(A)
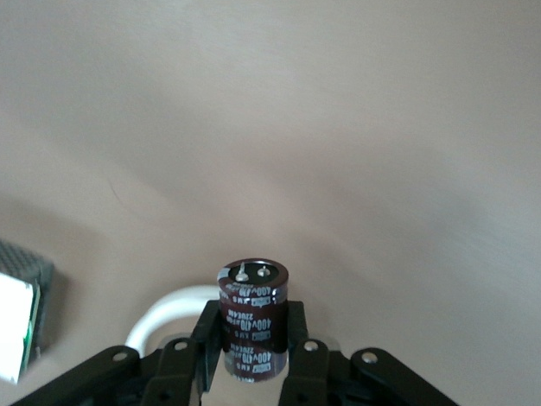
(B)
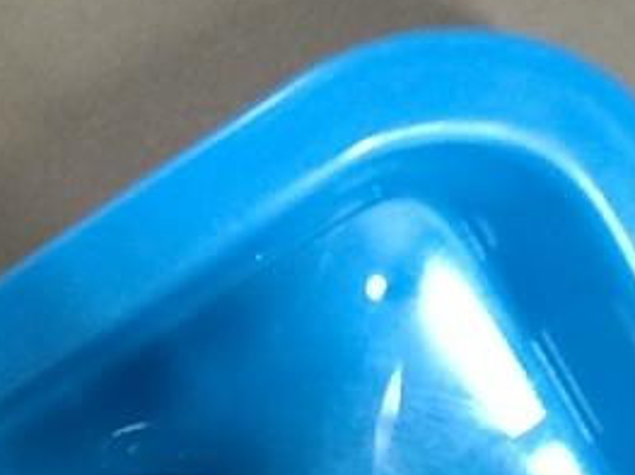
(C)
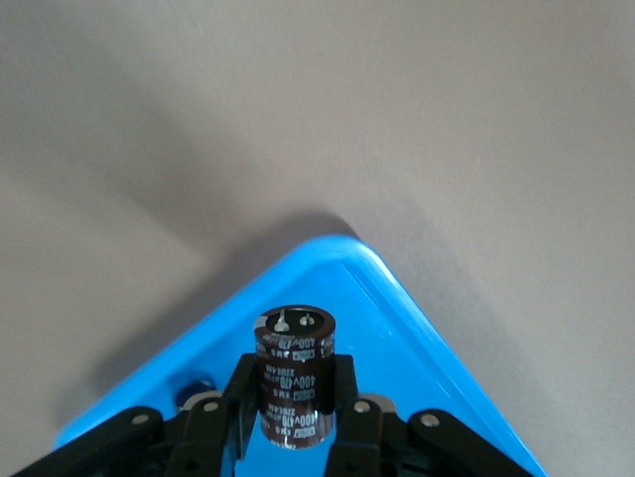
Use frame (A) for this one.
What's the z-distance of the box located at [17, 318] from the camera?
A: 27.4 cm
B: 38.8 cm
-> A
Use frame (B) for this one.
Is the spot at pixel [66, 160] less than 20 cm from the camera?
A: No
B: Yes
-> B
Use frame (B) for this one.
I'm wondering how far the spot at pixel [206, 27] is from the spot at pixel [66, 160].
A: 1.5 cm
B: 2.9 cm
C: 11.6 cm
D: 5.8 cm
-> B
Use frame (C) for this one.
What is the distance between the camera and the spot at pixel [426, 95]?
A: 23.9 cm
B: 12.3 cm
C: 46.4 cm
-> A
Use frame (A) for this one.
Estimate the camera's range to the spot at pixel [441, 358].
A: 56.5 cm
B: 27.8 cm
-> B
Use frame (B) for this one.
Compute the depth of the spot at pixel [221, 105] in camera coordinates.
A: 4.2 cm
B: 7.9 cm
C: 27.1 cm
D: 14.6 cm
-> D
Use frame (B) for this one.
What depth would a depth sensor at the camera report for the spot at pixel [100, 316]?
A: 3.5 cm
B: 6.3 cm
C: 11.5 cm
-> C
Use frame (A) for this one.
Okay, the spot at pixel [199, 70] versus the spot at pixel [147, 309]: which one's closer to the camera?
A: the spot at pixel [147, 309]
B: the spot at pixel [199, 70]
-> B
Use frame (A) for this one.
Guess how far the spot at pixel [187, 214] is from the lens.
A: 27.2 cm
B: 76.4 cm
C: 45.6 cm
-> A
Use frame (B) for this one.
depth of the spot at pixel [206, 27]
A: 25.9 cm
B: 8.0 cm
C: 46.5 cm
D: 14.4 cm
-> D
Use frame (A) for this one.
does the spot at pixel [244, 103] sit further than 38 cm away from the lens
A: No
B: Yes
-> A
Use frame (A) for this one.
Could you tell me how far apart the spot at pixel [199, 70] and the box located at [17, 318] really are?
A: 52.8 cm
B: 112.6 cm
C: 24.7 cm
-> C
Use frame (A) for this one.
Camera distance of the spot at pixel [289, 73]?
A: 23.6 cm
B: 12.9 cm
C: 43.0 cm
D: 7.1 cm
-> A
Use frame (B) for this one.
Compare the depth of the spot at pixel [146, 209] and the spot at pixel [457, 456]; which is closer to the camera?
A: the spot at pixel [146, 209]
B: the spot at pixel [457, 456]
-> A
